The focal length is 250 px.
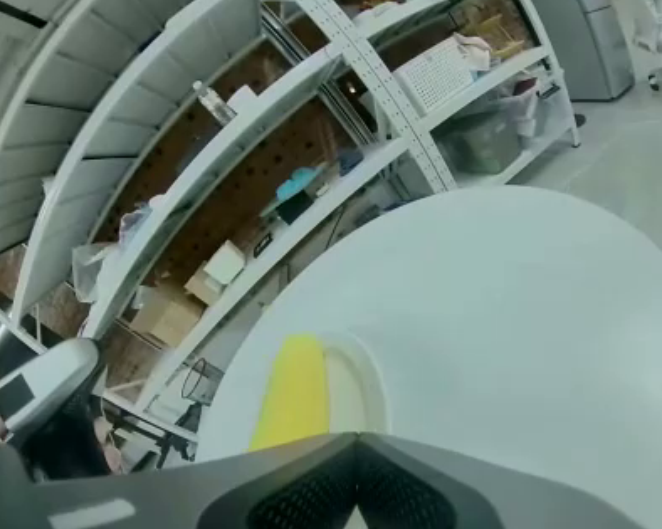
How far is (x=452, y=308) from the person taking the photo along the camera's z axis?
0.174m

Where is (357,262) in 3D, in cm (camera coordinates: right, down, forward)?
(3.2, -0.3, 31.8)

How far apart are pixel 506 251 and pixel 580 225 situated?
5.9 cm

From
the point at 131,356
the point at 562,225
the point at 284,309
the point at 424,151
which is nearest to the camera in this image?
the point at 562,225

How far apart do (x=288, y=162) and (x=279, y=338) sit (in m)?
1.322

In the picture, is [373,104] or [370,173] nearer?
[370,173]

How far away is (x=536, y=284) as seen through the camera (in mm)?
136

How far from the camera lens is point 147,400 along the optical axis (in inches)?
44.02

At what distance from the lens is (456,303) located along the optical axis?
0.175 metres

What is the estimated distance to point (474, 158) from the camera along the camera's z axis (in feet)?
3.587

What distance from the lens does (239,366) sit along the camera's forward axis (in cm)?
36.5

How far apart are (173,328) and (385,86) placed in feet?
4.276

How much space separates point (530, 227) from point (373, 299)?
154 mm

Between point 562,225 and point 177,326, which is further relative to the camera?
point 177,326

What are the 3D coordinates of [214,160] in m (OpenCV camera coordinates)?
(-0.400, -0.364, 0.836)

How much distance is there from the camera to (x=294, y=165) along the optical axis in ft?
4.796

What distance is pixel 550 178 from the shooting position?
1.025 meters

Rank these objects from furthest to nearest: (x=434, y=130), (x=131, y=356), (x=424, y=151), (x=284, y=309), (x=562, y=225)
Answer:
(x=131, y=356)
(x=434, y=130)
(x=424, y=151)
(x=284, y=309)
(x=562, y=225)

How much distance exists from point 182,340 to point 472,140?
162.7cm

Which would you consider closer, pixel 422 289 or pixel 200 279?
pixel 422 289

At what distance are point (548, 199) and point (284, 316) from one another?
34.5 cm

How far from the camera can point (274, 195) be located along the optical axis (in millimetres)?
1504

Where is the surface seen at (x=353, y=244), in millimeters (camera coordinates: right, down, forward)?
(32, -29, 358)
